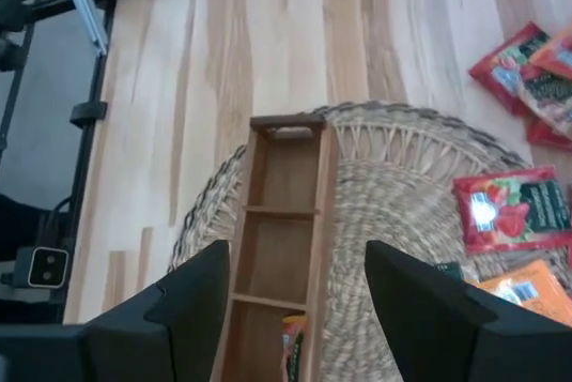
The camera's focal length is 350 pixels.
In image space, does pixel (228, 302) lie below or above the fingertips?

In the photo, pixel (228, 302) is below the fingertips.

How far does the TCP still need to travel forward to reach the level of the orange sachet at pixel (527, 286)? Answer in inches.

Close to 5.0in.

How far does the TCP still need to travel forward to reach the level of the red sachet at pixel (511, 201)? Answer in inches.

Close to 6.8in.

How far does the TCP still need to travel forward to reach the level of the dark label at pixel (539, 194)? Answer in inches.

Close to 6.7in.

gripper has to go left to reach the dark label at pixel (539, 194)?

No.

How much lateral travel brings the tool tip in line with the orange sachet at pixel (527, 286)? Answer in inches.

Should be 7.5in to the right.

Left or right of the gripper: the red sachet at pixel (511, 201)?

Right!

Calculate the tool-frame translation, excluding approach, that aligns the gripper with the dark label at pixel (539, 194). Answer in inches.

The gripper should go 8.6in to the right and 1.8in down.

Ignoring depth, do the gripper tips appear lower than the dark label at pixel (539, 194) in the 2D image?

Yes.

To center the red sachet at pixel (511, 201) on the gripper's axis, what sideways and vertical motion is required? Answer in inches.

It's 7.8in to the right and 2.1in down.

